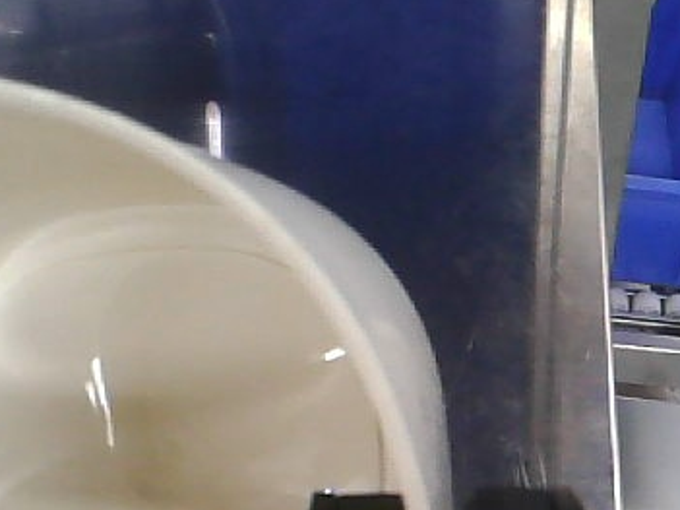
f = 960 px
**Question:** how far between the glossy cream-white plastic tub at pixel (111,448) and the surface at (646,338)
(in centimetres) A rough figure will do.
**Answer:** about 89 centimetres

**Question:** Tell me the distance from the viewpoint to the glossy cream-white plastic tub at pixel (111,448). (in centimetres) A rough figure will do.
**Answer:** about 19 centimetres

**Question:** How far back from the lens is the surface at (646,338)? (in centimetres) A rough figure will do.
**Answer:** about 100 centimetres

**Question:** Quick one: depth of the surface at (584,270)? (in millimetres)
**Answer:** about 373 millimetres

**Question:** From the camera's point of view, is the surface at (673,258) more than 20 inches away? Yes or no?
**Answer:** yes

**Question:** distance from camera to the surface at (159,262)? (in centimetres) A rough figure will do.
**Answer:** about 18 centimetres

